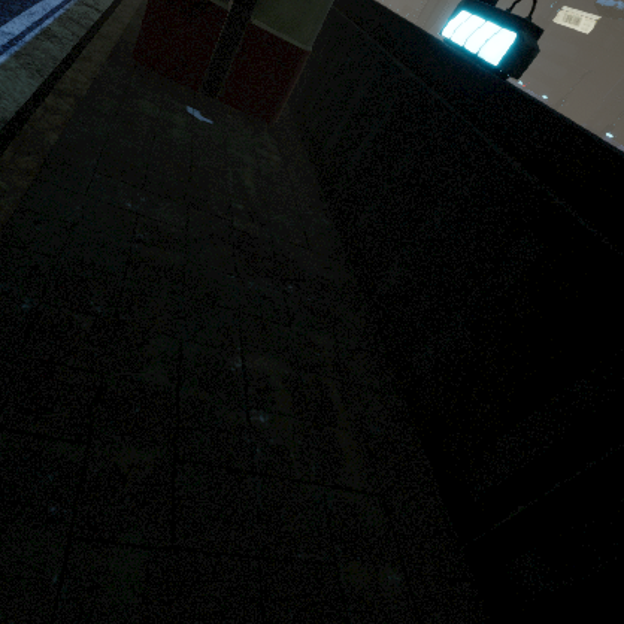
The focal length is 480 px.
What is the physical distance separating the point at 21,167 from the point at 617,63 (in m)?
93.3

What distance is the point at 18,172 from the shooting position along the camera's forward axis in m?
3.19

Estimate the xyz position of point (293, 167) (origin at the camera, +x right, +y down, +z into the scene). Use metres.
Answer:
(-0.29, -1.89, 6.15)

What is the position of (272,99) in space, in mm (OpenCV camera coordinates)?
(-613, -3084, 6749)

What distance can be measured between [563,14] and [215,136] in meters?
93.1

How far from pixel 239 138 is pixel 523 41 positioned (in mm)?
3349

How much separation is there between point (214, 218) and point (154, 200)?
1.81 ft

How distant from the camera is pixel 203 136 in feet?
17.8

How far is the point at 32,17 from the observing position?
5.52 metres

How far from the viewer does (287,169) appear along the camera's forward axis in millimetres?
6001

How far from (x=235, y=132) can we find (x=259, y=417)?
4.48 metres

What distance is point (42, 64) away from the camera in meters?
4.73

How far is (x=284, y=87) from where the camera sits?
21.9 feet

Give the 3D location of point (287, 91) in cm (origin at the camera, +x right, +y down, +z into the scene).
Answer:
(-40, -321, 681)

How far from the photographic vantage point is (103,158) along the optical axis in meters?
3.95

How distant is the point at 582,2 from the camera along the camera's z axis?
75685 mm

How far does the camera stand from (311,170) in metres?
6.41
